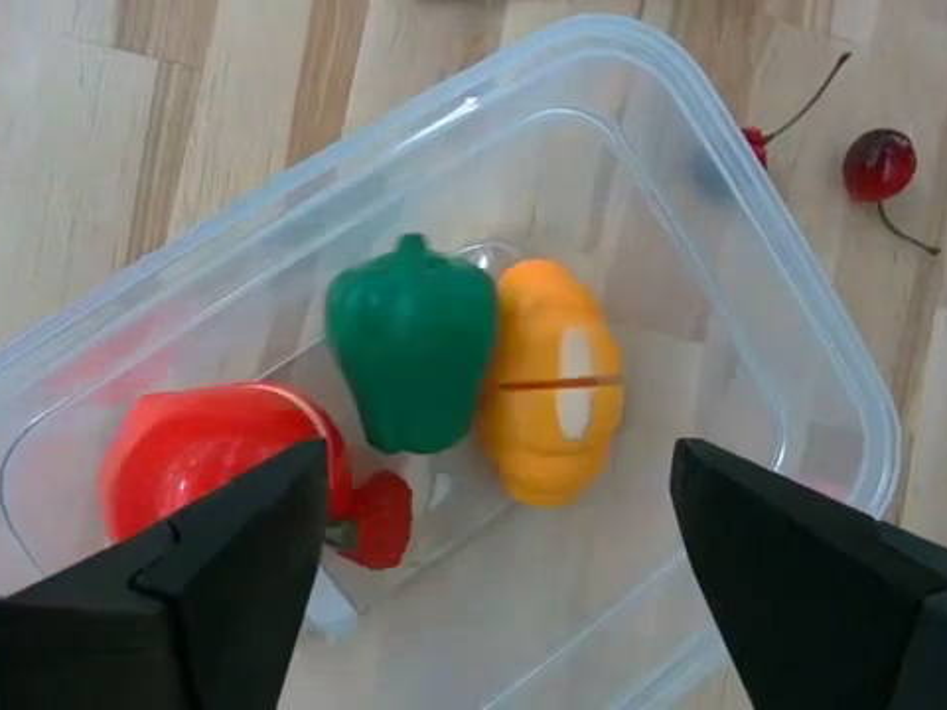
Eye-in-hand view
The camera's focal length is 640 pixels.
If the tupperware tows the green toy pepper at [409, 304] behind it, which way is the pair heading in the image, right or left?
Right.
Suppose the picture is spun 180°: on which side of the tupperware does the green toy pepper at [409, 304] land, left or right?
Right.
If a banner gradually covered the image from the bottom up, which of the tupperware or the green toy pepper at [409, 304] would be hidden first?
The green toy pepper.
